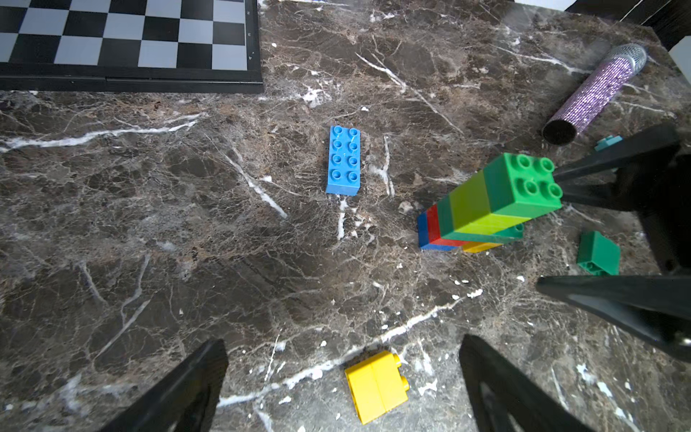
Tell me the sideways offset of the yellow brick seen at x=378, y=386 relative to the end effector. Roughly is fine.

3 centimeters to the right

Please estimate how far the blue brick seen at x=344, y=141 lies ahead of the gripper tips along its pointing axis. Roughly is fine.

19 centimeters

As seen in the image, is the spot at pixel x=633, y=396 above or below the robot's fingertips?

below

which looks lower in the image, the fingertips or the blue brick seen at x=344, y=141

the fingertips

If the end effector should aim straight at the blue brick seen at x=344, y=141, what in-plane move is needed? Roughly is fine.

0 centimeters to the right and 3 centimeters up

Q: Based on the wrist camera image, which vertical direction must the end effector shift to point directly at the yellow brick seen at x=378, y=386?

down

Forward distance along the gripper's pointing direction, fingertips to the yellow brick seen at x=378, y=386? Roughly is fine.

4 centimeters

